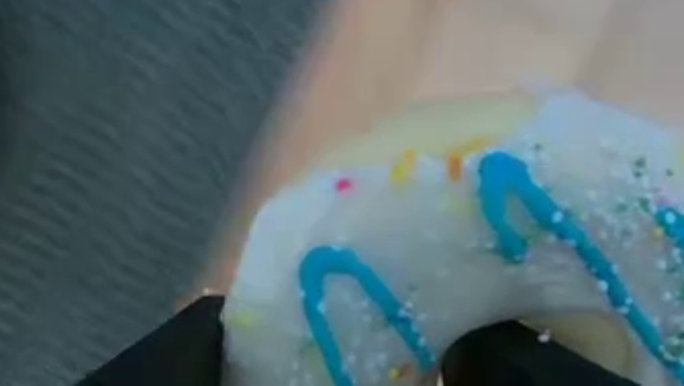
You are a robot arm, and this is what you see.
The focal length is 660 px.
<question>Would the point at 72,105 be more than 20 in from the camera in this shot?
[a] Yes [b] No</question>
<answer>b</answer>
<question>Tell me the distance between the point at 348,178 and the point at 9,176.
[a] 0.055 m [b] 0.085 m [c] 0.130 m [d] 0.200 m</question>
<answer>c</answer>
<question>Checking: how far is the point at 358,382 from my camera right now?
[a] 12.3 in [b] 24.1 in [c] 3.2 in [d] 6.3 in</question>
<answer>c</answer>
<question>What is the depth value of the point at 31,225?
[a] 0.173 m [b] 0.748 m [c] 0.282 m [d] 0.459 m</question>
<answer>a</answer>
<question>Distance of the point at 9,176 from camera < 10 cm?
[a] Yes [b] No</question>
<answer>b</answer>
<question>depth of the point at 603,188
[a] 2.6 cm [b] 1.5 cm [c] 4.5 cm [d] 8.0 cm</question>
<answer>d</answer>
